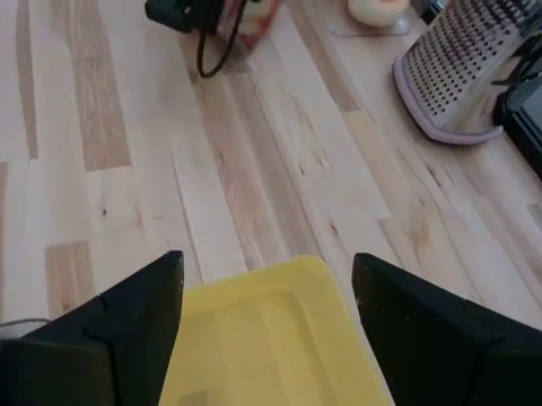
For this image, determine the depth of the point at (166, 221). [inches] A rough figure will do. Reply in plain English.
=> Looking through the camera, the point at (166, 221) is about 14 inches away.
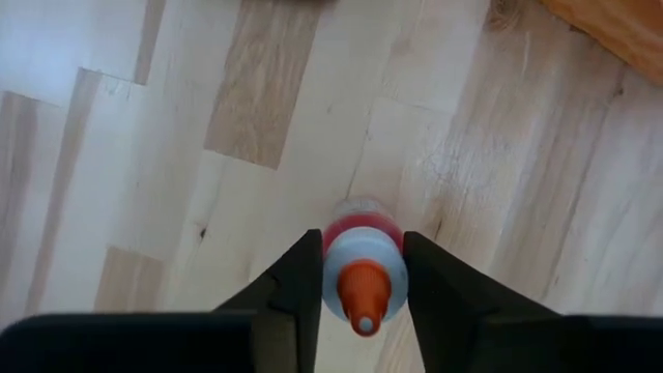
For this image, determine the depth of the point at (617, 178). [inches] A rough figure will do. Reply in plain English.
=> Looking through the camera, the point at (617, 178) is about 6 inches away.
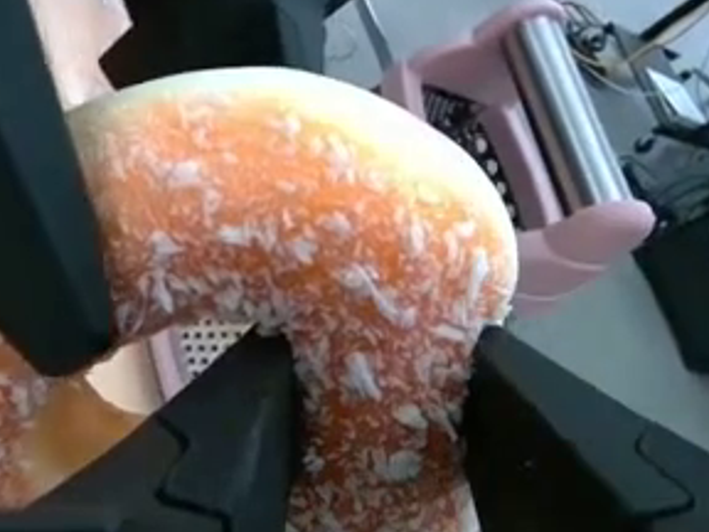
For this image, determine the depth of the point at (355, 193). [inches] A rough figure will do. Reply in plain English.
=> Looking through the camera, the point at (355, 193) is about 3 inches away.
